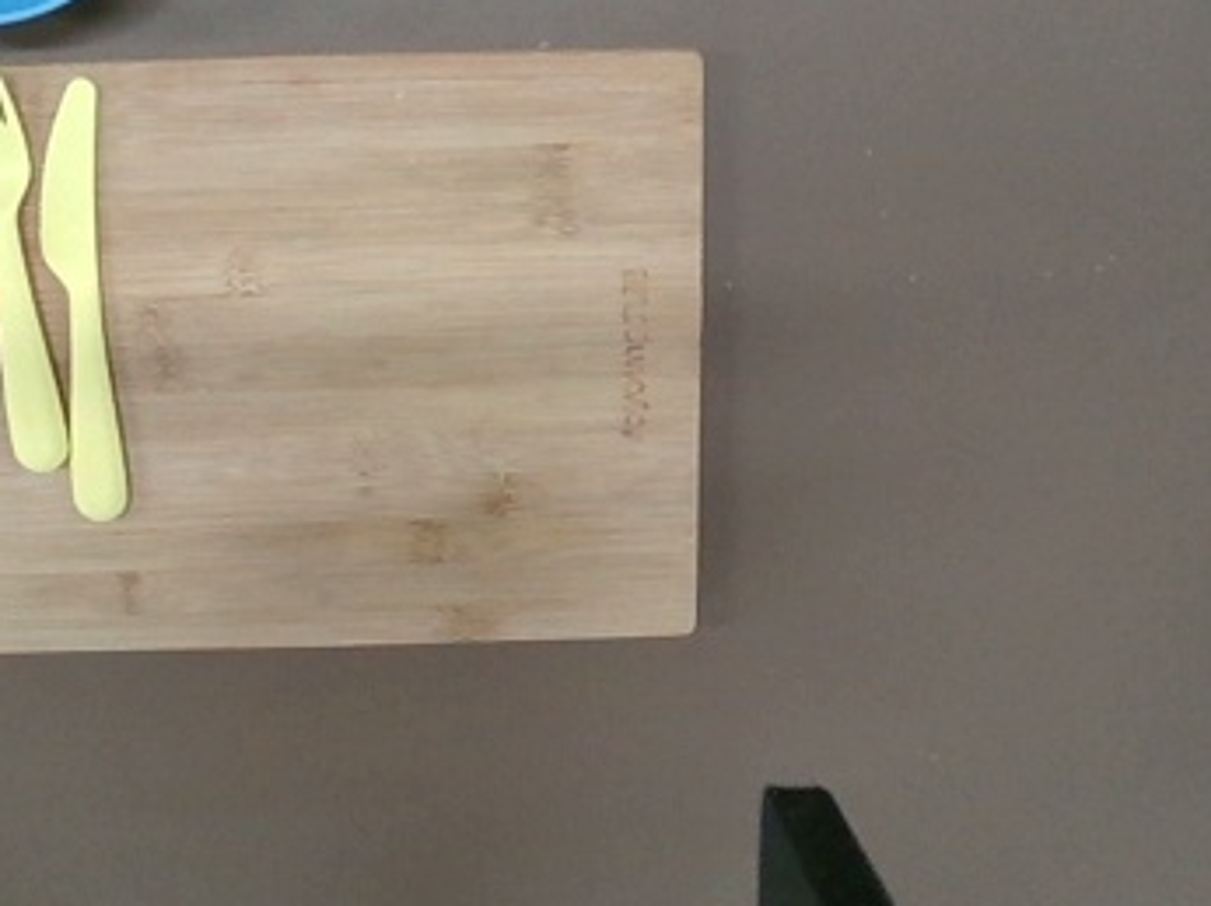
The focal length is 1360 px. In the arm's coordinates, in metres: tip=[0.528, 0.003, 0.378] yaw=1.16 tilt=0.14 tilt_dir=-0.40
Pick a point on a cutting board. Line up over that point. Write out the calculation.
Cutting board: at (404, 281)
Where the gripper would land: (420, 251)
Offset right in the image ≈ -0.006 m
Offset up in the image ≈ -0.013 m
Image right, in the arm's axes = (cos(yaw), sin(yaw)) = (cos(1.16), sin(1.16)) = (0.399, 0.917)
Image up, in the arm's axes = (-sin(yaw), cos(yaw)) = (-0.917, 0.399)
Move = offset right · image right + offset up · image up = -0.006 · (0.399, 0.917) + (-0.013) · (-0.917, 0.399) = (0.010, -0.011) m
New position = tip + move = (0.528, 0.003) + (0.010, -0.011) = (0.538, -0.008) m
Distance to move = √(0.010² + (-0.011)²) = 0.015 m
Lined up already (within 0.02 m)? 0.015 < 0.02, so yes
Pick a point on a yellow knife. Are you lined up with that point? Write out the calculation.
Yellow knife: at (68, 169)
Where the gripper would land: (420, 251)
Offset right in the image ≈ -0.133 m
Offset up in the image ≈ 0.034 m
Image right, in the arm's axes = (cos(yaw), sin(yaw)) = (cos(1.16), sin(1.16)) = (0.399, 0.917)
Image up, in the arm's axes = (-sin(yaw), cos(yaw)) = (-0.917, 0.399)
Move = offset right · image right + offset up · image up = -0.133 · (0.399, 0.917) + 0.034 · (-0.917, 0.399) = (-0.084, -0.108) m
New position = tip + move = (0.528, 0.003) + (-0.084, -0.108) = (0.444, -0.105) m
Distance to move = √((-0.084)² + (-0.108)²) = 0.137 m
Lined up (within 0.02 m)? 0.137 ≥ 0.02, so no
